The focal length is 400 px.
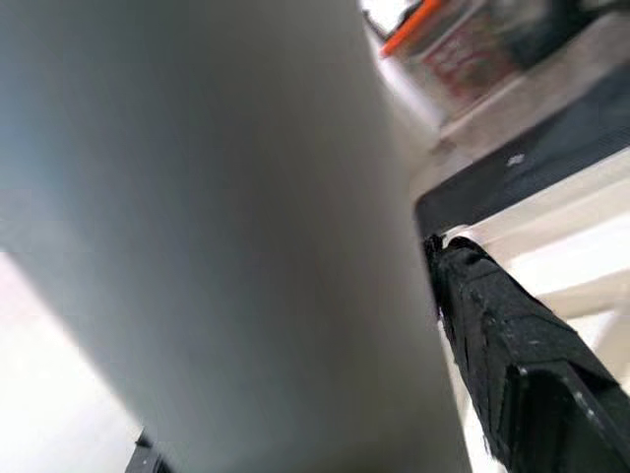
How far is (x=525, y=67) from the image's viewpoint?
91.0 cm

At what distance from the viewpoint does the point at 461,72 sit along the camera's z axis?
98.0 centimetres

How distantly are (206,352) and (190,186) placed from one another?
0.081 feet

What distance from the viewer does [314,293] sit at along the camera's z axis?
5.7 centimetres

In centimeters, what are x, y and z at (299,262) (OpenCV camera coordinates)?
(-0.2, 0.4, 5.5)

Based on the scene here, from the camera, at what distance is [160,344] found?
6.0 centimetres

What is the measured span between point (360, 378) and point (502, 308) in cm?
2.8

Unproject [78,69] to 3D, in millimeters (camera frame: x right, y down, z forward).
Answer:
(-28, -19, 46)

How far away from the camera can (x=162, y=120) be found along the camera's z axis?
0.048 metres

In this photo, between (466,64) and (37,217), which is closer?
(37,217)

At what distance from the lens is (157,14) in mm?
45

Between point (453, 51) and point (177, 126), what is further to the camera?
point (453, 51)

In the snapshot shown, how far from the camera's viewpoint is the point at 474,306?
70 millimetres

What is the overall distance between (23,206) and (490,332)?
0.070m

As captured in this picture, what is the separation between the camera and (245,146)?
0.050 meters

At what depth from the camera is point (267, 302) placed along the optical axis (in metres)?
0.056

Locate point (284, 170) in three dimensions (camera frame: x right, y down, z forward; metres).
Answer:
(-0.004, -0.007, 0.049)

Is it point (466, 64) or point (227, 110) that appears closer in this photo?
point (227, 110)

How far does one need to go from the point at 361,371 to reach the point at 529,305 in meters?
0.032

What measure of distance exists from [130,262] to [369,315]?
35 millimetres

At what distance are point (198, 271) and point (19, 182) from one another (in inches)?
0.94
